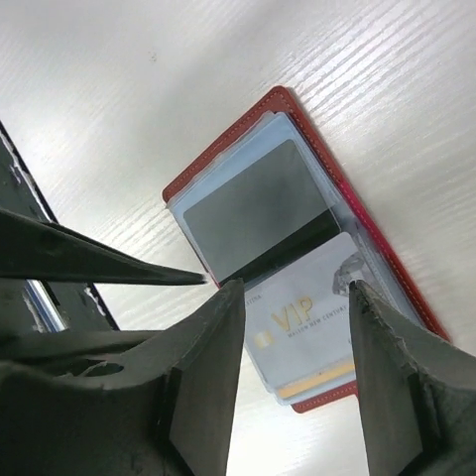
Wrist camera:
The camera is separated from the grey credit card @ (260, 222) by 0.230 m.
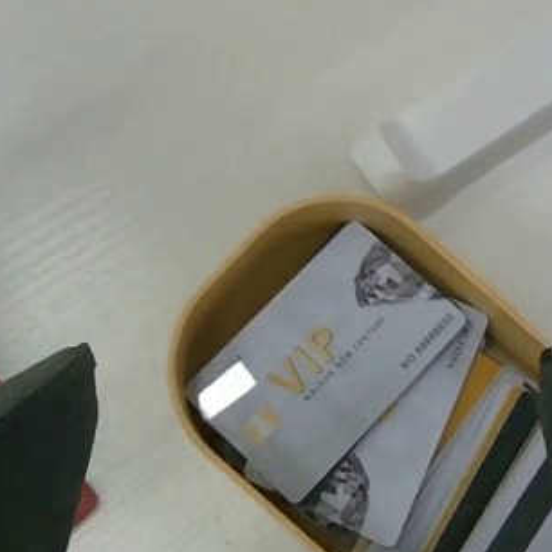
The camera is separated from the silvery VIP card @ (350, 332) by 0.264 m.
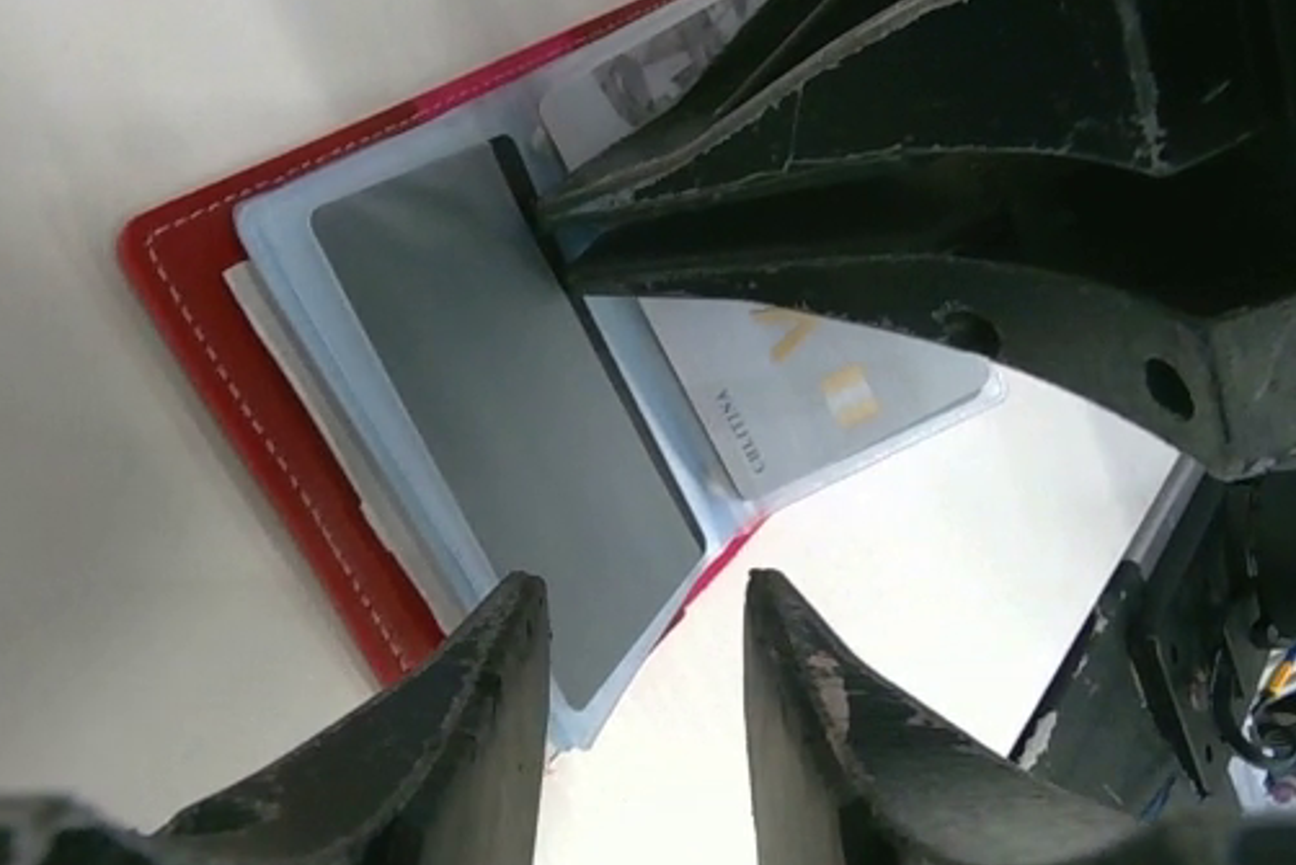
The camera is separated from the grey credit card @ (460, 305) by 0.176 m.
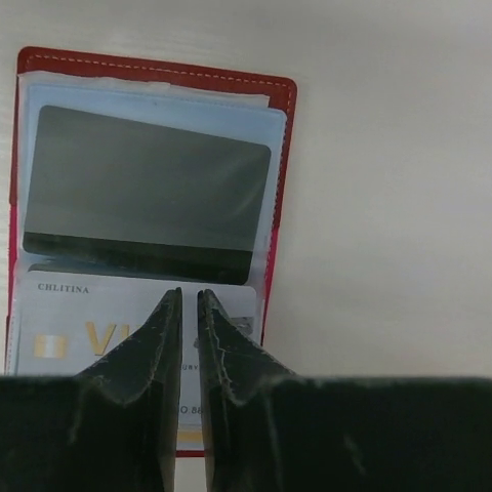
The camera is separated from the grey credit card @ (149, 190) by 0.164 m.
